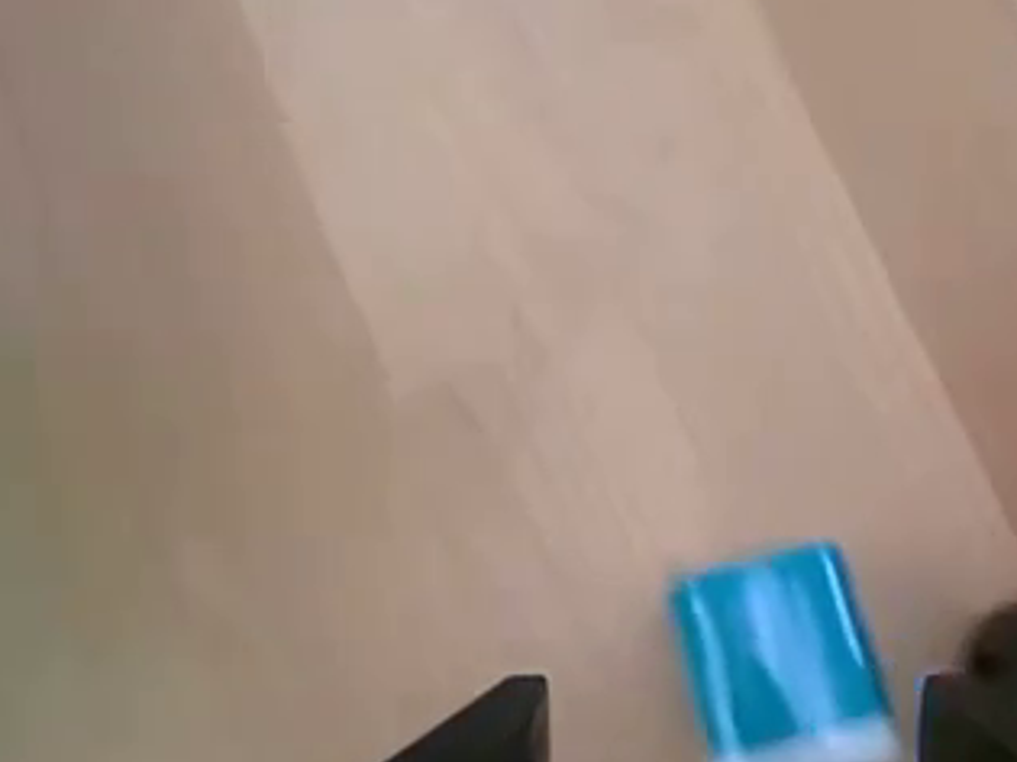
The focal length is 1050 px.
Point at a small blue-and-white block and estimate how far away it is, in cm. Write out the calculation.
Position in the image: (779, 669)
Edges: (693, 693), (869, 651)
Span in pixels = √((869 − 693)² + (693 − 651)²) = 181 px
True span ≈ 2.6 cm
Distance from the camera = focal length × true span / span in pixels = 1050 × 2.6 / 181 = 15.1 cm
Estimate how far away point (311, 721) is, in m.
0.176
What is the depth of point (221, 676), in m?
0.177
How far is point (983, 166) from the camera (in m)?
0.199
